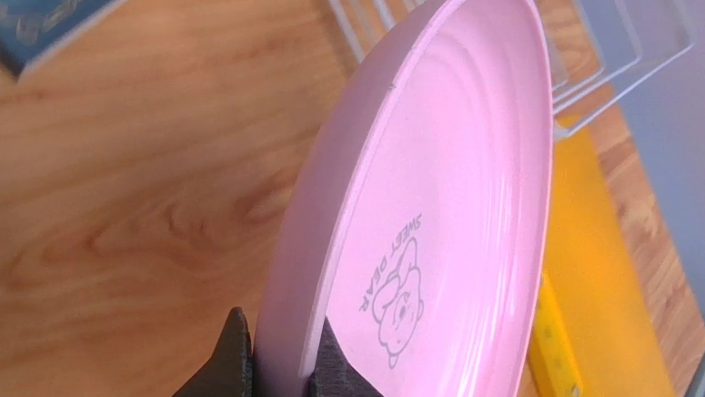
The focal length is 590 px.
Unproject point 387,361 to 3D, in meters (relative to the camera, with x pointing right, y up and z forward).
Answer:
(0.011, -0.051, 0.183)

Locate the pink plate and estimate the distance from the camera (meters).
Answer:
(441, 219), 0.202 meters

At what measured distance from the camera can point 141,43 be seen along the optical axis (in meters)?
0.289

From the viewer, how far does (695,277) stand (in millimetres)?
762

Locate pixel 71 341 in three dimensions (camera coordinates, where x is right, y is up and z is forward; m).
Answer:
(-0.115, -0.058, 0.225)

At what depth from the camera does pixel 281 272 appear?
10.5 centimetres

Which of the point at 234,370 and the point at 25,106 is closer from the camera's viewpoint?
the point at 234,370

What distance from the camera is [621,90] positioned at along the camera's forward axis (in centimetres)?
73.5

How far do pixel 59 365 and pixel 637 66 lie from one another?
700 millimetres

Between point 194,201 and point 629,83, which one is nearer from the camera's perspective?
point 194,201

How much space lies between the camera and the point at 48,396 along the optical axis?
213 mm

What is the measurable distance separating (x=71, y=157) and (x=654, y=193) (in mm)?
701

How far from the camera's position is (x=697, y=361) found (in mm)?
688

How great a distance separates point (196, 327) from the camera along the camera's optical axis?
0.875 feet

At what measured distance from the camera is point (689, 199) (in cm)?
74.0

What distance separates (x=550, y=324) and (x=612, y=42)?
16.46 inches

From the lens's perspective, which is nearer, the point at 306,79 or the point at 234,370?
the point at 234,370

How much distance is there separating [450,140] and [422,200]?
23 mm
